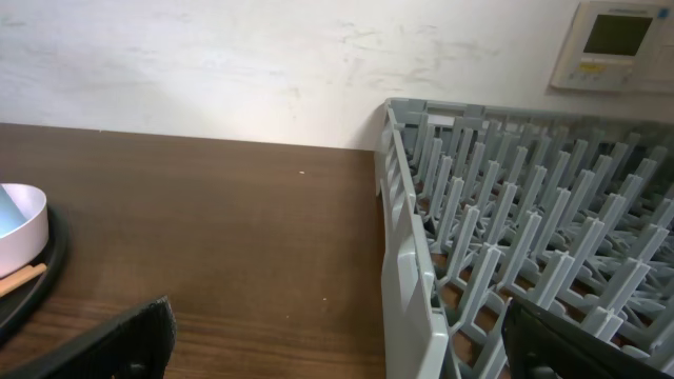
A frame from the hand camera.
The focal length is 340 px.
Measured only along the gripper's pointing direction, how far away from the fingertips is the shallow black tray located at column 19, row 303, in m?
0.14m
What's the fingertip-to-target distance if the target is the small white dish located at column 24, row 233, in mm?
341mm
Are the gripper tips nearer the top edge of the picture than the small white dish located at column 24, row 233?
No
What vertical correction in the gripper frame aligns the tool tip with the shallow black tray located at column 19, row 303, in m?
Down by 0.13m
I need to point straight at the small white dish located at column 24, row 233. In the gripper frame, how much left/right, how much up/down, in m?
Left by 0.27m, down by 0.09m
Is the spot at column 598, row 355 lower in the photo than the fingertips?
Yes
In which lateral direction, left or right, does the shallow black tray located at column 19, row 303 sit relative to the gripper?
Left
